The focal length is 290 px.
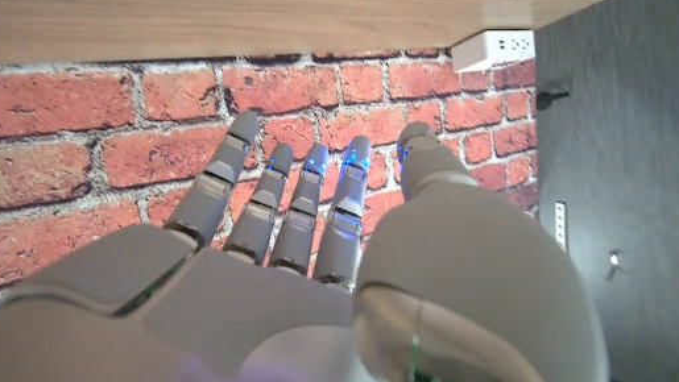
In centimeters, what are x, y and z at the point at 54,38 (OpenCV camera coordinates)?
(-26.3, -13.0, 24.9)

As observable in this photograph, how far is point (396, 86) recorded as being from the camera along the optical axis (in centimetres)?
53.3

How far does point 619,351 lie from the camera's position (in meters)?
1.579

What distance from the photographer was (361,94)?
0.495 m

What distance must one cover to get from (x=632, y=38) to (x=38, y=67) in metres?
1.927

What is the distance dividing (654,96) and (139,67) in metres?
1.835

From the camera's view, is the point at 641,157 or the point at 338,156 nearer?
the point at 338,156

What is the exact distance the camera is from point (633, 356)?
1.539m

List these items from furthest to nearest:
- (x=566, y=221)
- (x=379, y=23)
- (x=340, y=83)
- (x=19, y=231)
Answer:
(x=566, y=221)
(x=340, y=83)
(x=379, y=23)
(x=19, y=231)

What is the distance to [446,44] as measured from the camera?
1.806 feet

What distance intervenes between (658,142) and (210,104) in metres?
1.774

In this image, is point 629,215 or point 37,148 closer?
point 37,148

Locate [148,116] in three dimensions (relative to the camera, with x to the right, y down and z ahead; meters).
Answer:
(-0.232, -0.083, 0.335)

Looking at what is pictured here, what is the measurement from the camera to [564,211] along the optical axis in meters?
1.669

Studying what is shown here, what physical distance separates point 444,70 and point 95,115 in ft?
1.877

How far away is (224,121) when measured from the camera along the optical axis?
0.381 metres

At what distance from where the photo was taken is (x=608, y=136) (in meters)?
1.476

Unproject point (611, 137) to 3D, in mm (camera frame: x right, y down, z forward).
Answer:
(1226, -222, 1470)

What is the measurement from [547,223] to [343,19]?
1.831 m

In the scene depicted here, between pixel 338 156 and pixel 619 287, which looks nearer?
pixel 338 156

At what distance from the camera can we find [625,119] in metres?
1.420

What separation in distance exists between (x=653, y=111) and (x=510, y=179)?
1125mm

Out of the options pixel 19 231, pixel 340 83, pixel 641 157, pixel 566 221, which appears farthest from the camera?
pixel 566 221
